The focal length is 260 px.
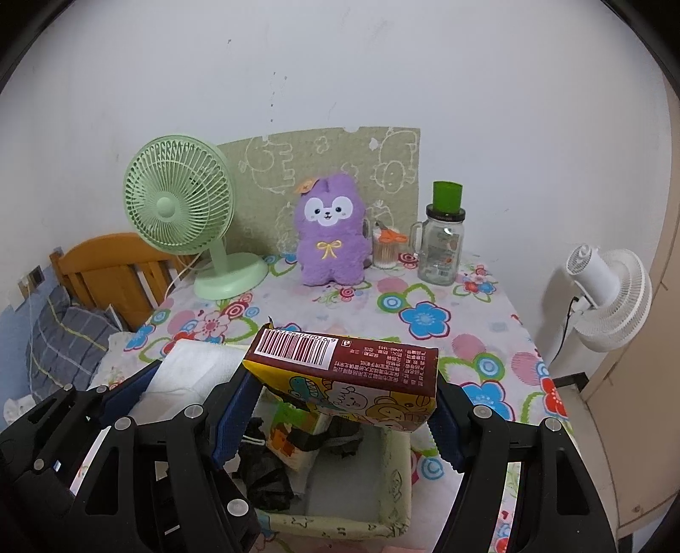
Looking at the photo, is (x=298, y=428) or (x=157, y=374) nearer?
(x=157, y=374)

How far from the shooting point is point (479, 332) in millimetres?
357

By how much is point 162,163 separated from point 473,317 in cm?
55.0

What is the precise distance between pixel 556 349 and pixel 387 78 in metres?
0.79

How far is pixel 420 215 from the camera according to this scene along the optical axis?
54.3cm

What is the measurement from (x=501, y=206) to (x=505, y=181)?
0.208 ft

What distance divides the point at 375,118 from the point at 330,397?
521 millimetres

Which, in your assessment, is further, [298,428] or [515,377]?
[515,377]

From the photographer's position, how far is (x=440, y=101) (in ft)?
1.30

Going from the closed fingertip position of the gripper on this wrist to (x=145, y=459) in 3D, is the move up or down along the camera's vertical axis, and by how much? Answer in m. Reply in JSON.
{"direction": "down", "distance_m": 0.018}

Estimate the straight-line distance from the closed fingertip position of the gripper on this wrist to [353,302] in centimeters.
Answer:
31.8

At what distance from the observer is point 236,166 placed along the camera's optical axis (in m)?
0.51

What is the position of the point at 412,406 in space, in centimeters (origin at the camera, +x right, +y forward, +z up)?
(2.6, 8.2, -3.9)

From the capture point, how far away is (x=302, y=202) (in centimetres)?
48.5

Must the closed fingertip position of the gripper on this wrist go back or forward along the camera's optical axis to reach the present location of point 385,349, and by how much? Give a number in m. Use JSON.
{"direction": "back", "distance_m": 0.038}

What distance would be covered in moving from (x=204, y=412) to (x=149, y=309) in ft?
3.05

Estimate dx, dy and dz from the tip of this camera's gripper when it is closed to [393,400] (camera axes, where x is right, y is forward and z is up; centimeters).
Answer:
(1.8, -4.7, -0.1)

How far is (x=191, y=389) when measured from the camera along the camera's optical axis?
0.10 metres

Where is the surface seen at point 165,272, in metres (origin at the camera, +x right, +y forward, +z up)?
(-0.516, 0.662, 0.056)

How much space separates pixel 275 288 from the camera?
1.642 feet

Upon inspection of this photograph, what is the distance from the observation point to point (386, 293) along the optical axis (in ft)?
1.51

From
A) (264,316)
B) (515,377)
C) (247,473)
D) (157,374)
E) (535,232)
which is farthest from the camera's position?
(535,232)

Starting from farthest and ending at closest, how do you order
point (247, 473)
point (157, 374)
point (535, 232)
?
1. point (535, 232)
2. point (247, 473)
3. point (157, 374)

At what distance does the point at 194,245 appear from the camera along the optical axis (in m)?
0.40

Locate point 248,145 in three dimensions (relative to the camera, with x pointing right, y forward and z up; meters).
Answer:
(-0.193, 0.479, 0.315)

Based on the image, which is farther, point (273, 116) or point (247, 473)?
point (273, 116)

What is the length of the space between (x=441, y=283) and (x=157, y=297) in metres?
0.82
